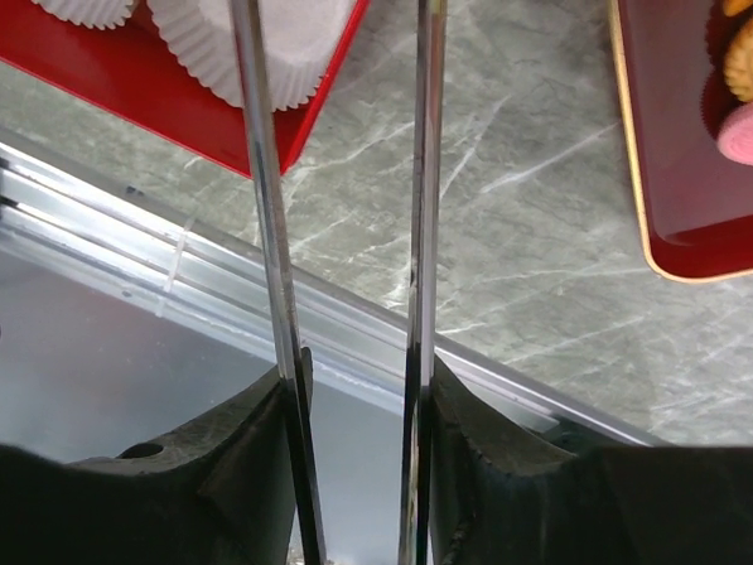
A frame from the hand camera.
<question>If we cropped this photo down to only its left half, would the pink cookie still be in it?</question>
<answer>no</answer>
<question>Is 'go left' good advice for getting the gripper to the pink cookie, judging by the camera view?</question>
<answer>no</answer>
